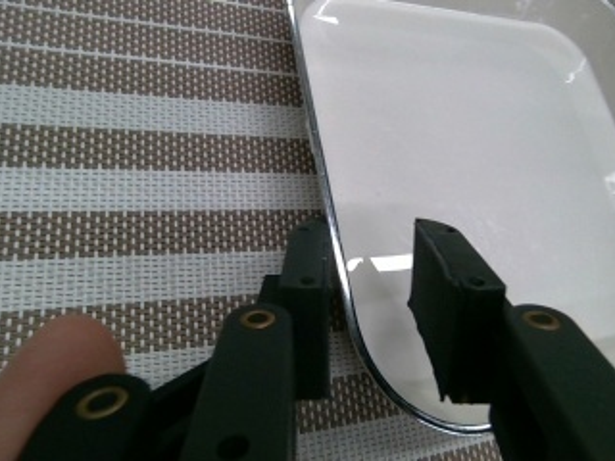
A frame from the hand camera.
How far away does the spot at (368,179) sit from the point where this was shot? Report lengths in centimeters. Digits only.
13.0
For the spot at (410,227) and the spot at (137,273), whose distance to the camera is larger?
spot at (410,227)
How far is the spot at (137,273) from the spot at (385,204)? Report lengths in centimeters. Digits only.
7.1
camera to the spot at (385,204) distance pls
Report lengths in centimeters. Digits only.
12.6
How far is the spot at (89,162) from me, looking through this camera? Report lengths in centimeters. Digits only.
10.8
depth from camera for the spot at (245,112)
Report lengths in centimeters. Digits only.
12.5
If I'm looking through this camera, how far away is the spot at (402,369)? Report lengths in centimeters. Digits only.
10.5
